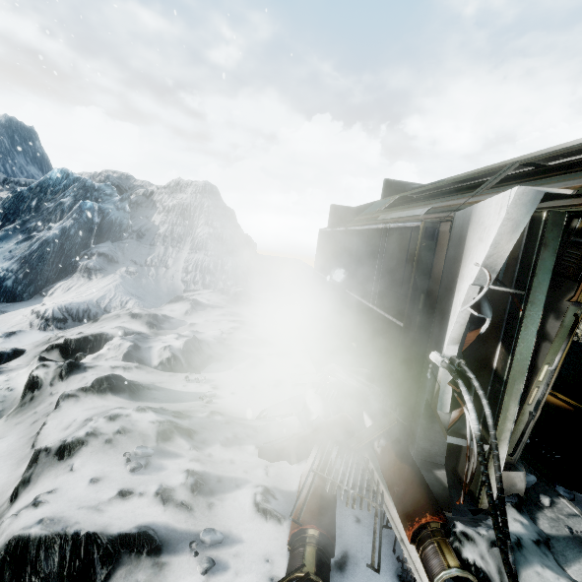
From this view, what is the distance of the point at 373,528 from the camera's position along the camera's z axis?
8.64 ft

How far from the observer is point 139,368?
5.41 metres

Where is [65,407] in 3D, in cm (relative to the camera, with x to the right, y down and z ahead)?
(-280, 144, 393)

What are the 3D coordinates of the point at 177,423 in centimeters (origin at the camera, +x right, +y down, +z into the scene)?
(-127, 149, 355)

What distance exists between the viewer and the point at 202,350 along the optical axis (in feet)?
21.1

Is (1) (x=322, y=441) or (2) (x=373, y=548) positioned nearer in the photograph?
(2) (x=373, y=548)

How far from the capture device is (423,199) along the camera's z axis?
7922 millimetres

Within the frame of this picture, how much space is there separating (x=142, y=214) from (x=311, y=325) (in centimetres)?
1218

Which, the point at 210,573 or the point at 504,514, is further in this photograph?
the point at 210,573

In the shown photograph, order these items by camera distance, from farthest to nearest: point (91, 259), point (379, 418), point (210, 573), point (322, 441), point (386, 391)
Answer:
point (91, 259)
point (386, 391)
point (379, 418)
point (322, 441)
point (210, 573)

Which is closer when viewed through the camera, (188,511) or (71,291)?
(188,511)

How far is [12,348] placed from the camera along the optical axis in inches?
273

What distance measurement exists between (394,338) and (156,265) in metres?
11.3

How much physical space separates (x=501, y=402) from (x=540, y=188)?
1.86 m

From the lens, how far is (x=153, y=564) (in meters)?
2.26

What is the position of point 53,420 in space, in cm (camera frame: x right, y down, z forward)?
(-281, 153, 374)

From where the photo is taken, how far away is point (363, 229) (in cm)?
650

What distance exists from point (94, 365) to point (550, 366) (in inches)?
236

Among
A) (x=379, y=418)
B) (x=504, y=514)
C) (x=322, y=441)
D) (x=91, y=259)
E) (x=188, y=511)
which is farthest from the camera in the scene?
(x=91, y=259)

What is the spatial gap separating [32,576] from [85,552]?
306 millimetres

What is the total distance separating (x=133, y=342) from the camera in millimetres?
5940

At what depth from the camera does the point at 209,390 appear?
5110 mm

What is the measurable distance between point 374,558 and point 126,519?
1892mm
